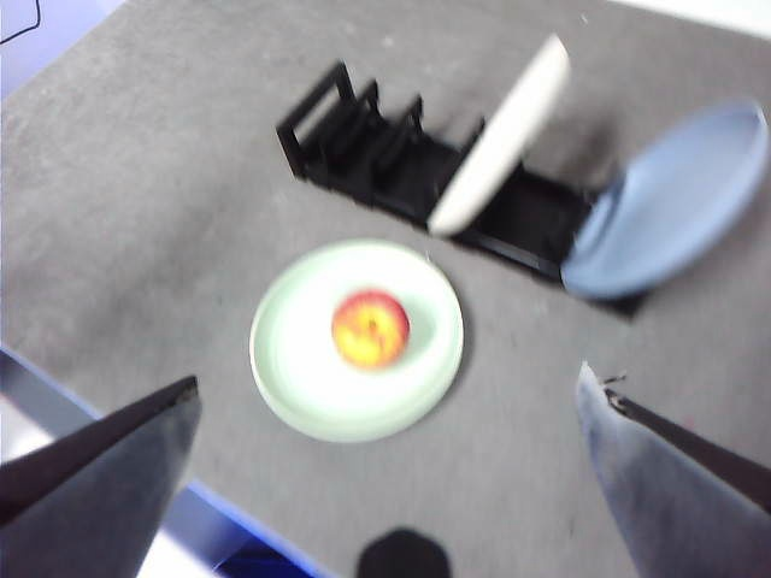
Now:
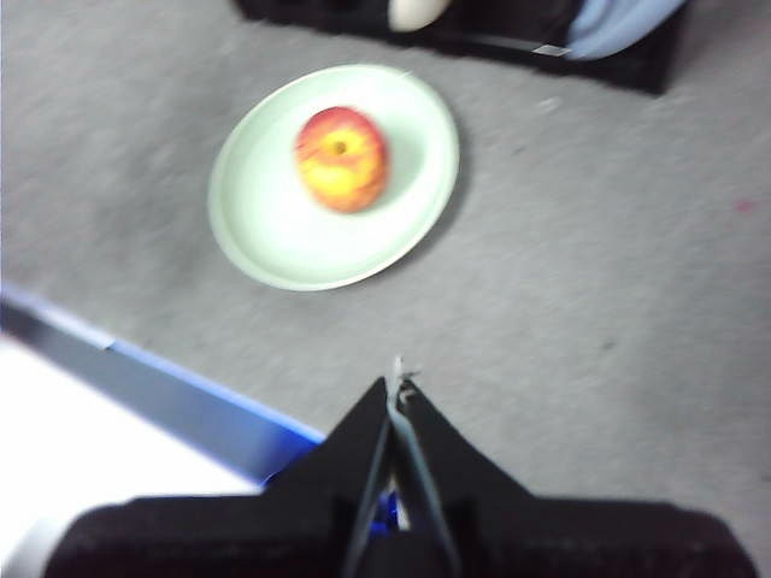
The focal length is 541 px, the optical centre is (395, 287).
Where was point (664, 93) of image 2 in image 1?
[635, 323]
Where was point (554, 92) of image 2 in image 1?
[548, 299]
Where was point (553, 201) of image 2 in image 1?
[537, 392]
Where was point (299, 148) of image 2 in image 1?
[338, 319]
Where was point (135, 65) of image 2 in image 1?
[194, 195]
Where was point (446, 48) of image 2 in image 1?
[464, 243]
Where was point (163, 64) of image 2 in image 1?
[219, 200]
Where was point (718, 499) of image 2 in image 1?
out of view
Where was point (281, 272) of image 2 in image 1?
[301, 414]
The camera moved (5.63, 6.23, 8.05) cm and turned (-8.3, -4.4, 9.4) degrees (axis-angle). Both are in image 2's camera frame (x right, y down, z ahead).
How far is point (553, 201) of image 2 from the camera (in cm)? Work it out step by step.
In image 1: (537, 392)
Lens distortion: small
Without the rotation = (537, 392) rotated by (8.3, 4.4, -9.4) degrees = (589, 286)
Disparity in y = 286 - 201 = 85 px
Pixels from centre = 286 - 287 = -1 px
Depth = (focal length * move down - pixels from centre * move ahead) / disparity = (541 * 6.23 - (-1) * 8.05) / 85 = (3370.43 - (-8.05)) / 85 = 3378.48 / 85 = 39.7 cm
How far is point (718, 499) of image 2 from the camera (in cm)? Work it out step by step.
In image 1: out of view, so can't triangulate
Depth by eye: about 31.5 cm
